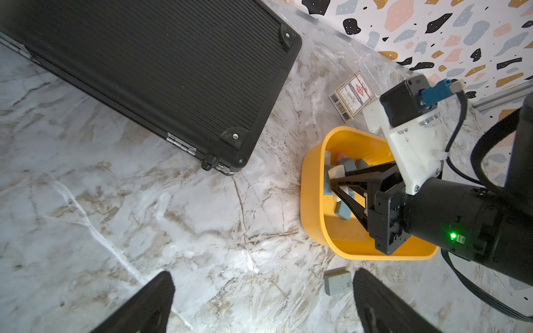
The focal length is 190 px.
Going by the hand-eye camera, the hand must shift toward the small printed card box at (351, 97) up.
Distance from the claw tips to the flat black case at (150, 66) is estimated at two hundred one millimetres.
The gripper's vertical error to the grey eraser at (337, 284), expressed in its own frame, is one hundred eighty millimetres down.
